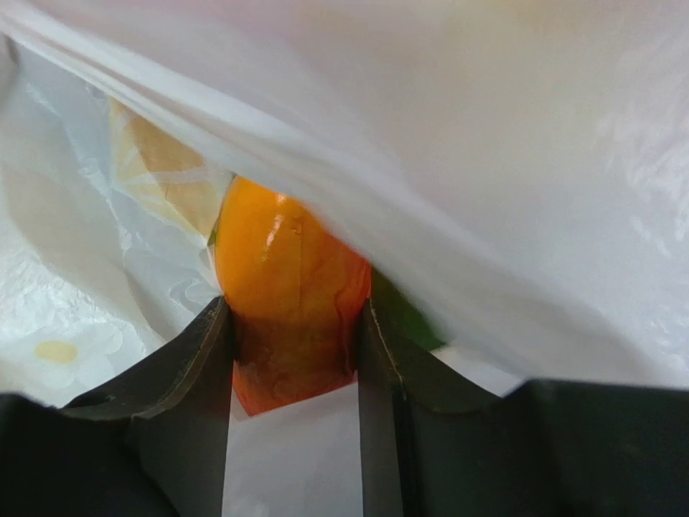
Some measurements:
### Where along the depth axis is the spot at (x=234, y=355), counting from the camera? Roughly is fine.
13 cm

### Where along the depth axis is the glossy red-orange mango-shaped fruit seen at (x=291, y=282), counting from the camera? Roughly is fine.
12 cm

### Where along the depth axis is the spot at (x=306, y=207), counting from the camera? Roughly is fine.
12 cm

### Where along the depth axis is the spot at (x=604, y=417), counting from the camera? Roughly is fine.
3 cm

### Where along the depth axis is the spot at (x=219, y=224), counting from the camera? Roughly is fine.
13 cm

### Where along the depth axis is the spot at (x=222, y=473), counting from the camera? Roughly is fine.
11 cm

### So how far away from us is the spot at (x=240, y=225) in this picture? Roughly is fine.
12 cm

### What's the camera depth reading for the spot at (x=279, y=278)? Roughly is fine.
12 cm

